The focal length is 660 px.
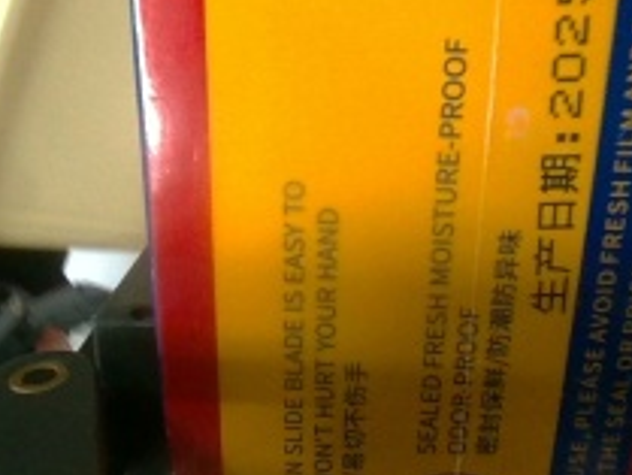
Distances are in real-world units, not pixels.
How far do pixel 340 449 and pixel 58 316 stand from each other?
0.238 metres

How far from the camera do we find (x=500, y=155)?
2.44 inches

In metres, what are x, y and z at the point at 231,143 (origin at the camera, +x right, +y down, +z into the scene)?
(-0.008, -0.009, 0.063)

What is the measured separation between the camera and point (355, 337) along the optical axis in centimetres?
6.9

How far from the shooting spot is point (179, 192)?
0.065 m

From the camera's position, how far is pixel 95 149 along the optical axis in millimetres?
312

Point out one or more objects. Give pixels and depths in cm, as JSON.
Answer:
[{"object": "box", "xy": [443, 140], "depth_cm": 6.2}, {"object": "tub", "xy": [1, 95], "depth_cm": 27.4}]

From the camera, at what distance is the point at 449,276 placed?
0.217 feet

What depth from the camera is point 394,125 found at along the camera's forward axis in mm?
61

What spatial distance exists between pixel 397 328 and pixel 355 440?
15 millimetres

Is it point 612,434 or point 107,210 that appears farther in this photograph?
point 107,210

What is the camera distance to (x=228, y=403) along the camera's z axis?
0.238ft

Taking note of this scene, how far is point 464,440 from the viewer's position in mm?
73

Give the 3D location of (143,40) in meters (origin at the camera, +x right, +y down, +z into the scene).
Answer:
(-0.016, -0.018, 0.060)

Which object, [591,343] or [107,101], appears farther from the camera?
[107,101]

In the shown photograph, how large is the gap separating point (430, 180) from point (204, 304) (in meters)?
0.026

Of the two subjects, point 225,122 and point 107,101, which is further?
point 107,101
